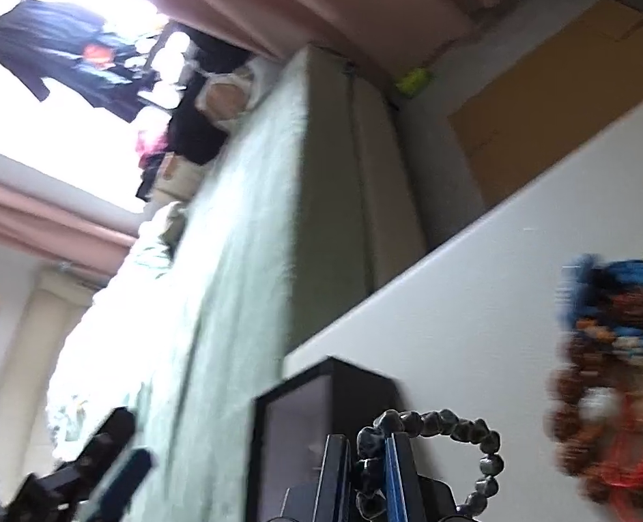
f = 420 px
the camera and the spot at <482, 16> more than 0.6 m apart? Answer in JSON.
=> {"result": true}
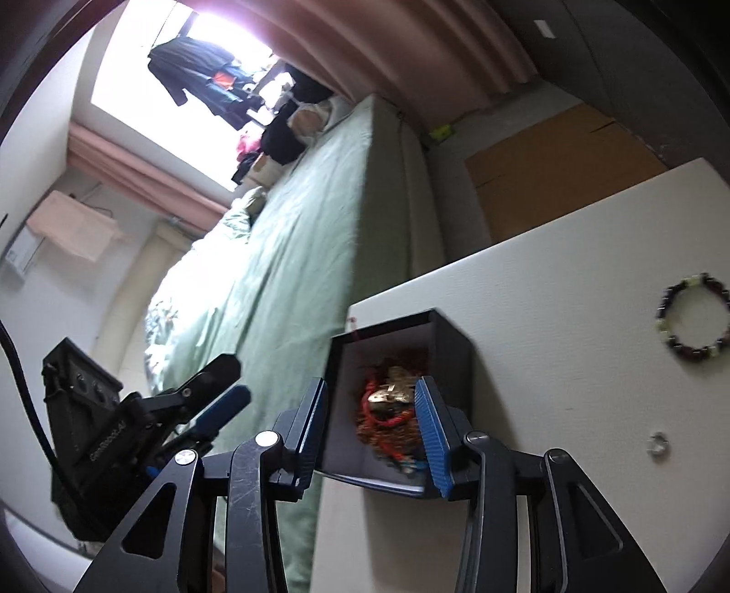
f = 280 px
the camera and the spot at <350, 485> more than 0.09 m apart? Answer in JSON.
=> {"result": true}
